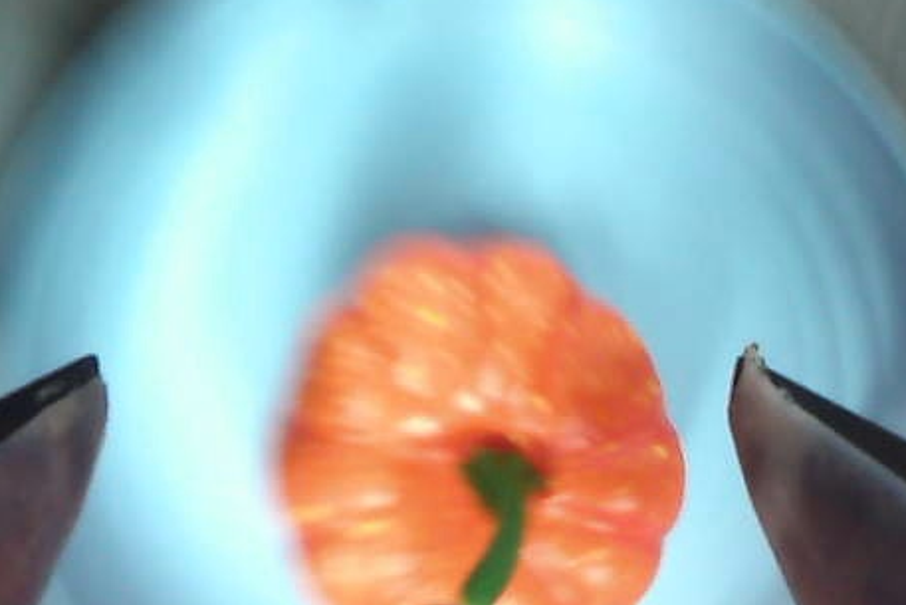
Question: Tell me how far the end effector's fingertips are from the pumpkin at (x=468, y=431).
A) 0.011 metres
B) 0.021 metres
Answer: B) 0.021 metres

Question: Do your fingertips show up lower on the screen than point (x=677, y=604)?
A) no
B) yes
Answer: A) no

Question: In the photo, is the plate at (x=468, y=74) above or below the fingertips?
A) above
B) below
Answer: A) above

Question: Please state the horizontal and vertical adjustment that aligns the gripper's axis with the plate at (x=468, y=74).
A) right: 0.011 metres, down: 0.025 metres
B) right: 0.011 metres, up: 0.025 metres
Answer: B) right: 0.011 metres, up: 0.025 metres

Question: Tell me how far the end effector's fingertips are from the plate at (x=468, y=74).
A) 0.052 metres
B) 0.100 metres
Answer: B) 0.100 metres

